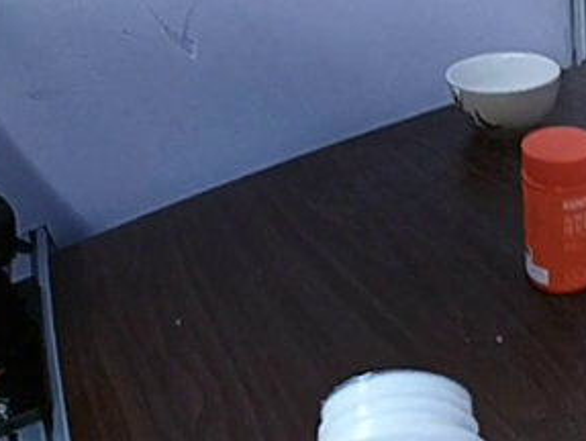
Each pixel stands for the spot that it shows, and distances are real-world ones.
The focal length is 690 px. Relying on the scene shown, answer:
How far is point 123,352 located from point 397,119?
0.47 m

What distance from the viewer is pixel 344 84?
79.9 cm

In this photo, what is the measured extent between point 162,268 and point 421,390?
0.53 meters

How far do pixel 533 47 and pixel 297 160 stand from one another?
0.38m

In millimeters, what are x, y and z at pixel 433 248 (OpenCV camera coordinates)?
(112, 22, 545)

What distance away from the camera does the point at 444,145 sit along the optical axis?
0.70 meters

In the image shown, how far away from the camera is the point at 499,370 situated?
413 millimetres

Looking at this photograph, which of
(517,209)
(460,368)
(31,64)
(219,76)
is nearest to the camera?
(460,368)

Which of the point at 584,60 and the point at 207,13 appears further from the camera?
the point at 584,60

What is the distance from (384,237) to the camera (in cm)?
57.1

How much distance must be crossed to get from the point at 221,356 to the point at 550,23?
652mm

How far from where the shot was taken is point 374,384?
0.10 m

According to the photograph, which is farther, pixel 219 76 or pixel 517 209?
pixel 219 76

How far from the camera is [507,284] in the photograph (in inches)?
18.99

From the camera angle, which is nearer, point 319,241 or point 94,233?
point 319,241

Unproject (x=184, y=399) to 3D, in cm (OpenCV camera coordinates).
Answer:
(-7.5, 12.0, 45.9)

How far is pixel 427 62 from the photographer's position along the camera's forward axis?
82.4 centimetres

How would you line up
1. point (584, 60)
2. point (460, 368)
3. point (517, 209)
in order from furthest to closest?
point (584, 60), point (517, 209), point (460, 368)

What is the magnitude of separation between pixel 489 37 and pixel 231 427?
62.1cm

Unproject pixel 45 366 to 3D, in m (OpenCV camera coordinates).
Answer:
(-0.195, 0.109, 0.511)

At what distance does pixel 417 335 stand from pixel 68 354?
10.89 inches

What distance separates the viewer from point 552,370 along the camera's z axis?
401 mm

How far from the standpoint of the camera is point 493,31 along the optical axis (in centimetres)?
83.9
